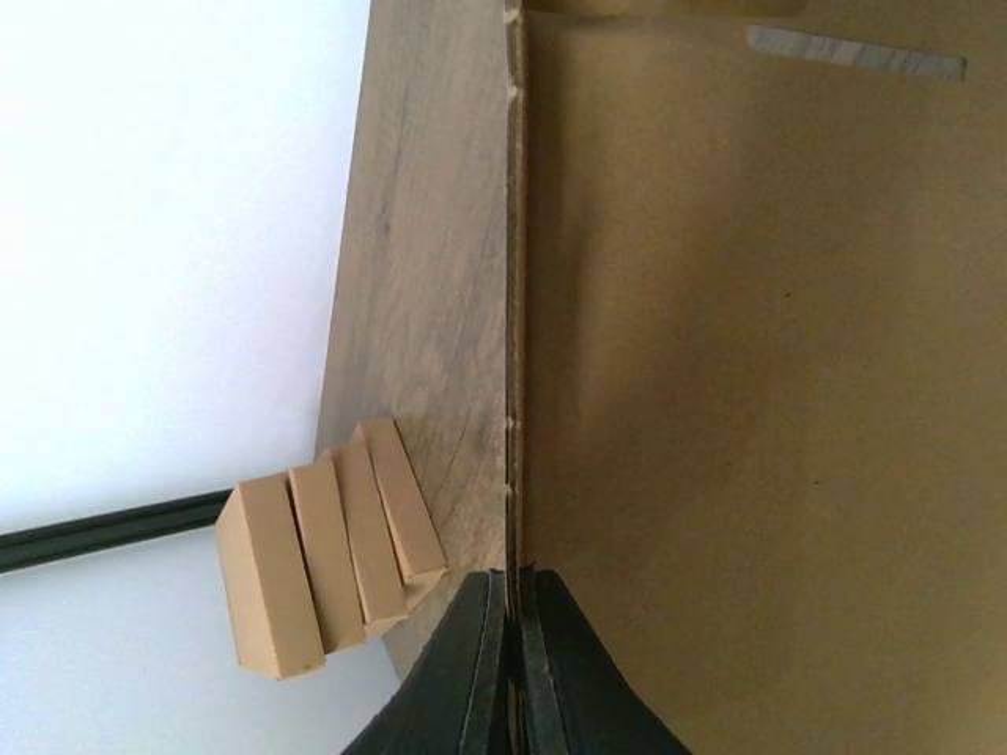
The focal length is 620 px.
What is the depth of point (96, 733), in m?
0.554
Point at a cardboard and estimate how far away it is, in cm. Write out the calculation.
Pixel: (277, 640)
Edges: (244, 483), (285, 677)
Apparent span = sqrt((285 - 244)^2 + (677 - 483)^2) = 198 px
True span: about 12.8 cm
Depth = focal length * true span / apparent span = 620 * 12.8 / 198 = 40.1 cm
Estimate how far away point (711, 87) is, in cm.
10.6
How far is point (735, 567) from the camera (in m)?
0.112
